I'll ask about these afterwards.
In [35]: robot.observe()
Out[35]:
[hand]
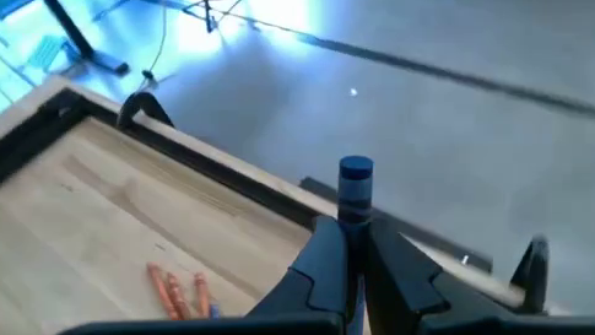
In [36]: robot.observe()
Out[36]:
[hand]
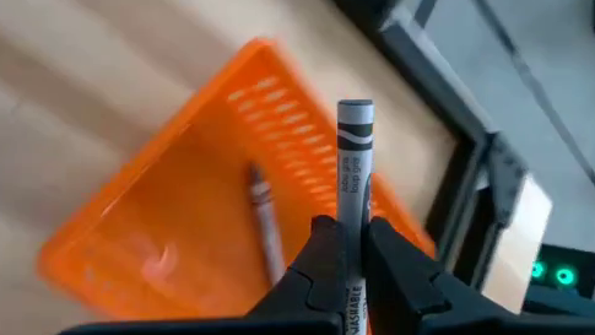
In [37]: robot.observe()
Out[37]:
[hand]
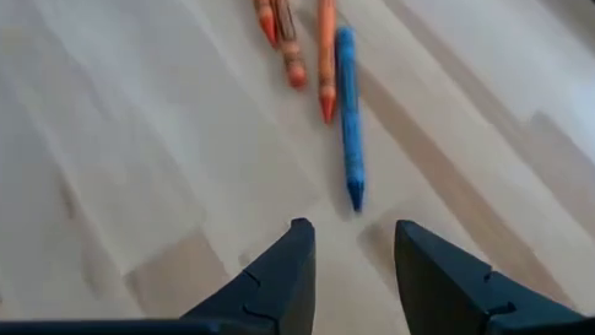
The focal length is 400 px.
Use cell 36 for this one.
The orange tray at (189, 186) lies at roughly 0.201m from the camera.
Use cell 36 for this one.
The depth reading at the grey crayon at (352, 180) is 0.095m.
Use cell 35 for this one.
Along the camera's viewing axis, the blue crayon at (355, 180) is 0.096m out.
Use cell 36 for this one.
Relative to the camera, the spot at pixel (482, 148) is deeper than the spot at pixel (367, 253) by 0.226m.
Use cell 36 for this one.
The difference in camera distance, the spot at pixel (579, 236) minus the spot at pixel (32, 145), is 2.340m.
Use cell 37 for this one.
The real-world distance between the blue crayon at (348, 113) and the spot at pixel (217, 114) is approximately 0.063m.
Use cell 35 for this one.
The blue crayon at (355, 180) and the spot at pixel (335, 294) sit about 0.037m from each other.
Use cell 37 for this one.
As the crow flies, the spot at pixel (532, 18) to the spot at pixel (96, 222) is 0.240m.
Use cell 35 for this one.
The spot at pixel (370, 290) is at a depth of 0.088m.
